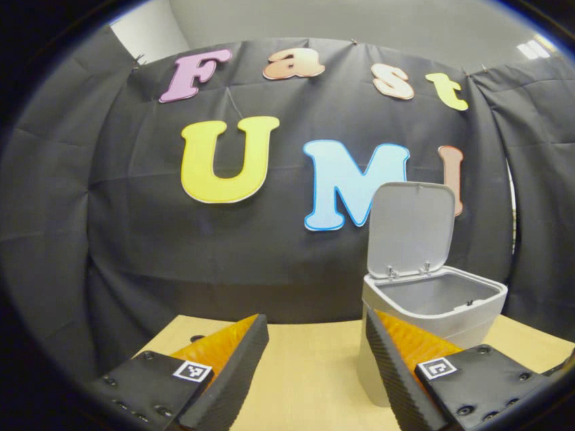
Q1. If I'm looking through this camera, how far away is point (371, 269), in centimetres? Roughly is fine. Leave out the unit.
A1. 40

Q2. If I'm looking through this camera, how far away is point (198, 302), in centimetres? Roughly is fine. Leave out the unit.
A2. 67

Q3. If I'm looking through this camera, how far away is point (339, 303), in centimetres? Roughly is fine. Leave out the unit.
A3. 69

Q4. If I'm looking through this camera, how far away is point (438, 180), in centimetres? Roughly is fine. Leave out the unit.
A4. 71

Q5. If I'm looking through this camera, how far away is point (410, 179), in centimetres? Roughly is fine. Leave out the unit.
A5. 70

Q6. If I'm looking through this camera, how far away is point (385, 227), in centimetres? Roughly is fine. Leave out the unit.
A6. 39

